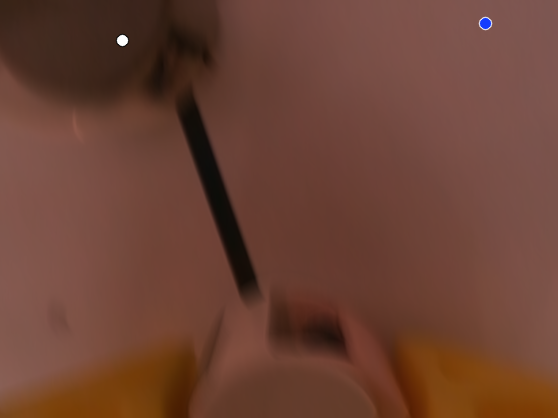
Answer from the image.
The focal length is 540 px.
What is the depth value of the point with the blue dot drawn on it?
about 8.6cm
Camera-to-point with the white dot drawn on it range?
about 6.7cm
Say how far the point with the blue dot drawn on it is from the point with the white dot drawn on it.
about 5.8cm
